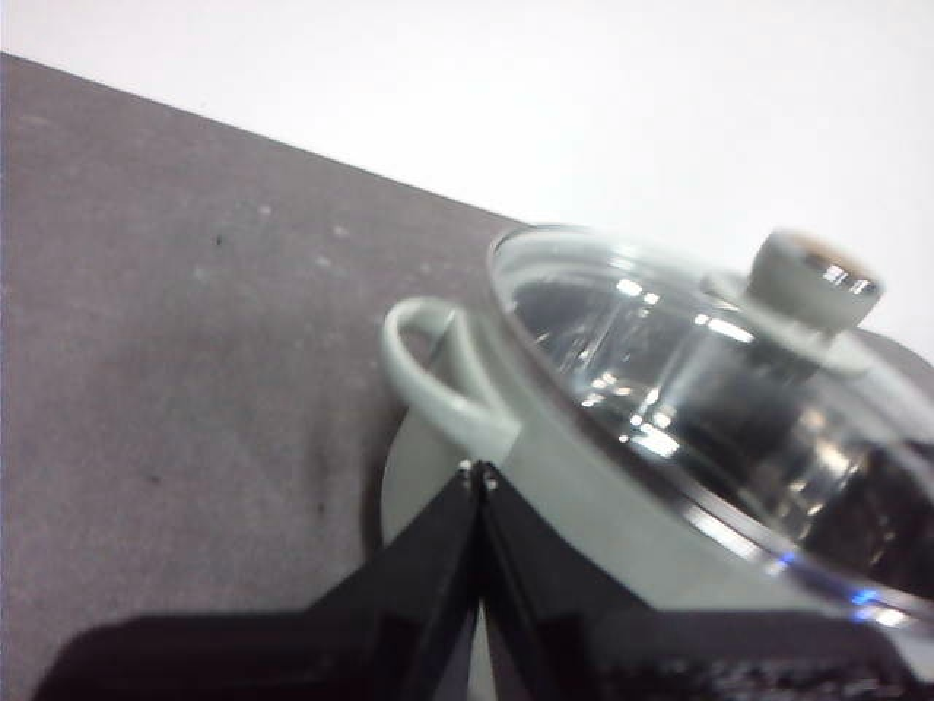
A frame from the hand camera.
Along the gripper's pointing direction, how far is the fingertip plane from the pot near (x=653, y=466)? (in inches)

1.6 in

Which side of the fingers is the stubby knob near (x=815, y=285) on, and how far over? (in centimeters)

12.1 cm to the right

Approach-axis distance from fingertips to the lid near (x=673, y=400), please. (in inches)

8.2 in

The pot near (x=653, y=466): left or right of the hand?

right

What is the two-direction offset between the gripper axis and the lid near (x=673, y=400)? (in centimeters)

10.4 cm to the right and 7.7 cm down

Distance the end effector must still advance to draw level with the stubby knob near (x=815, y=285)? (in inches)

4.7 in

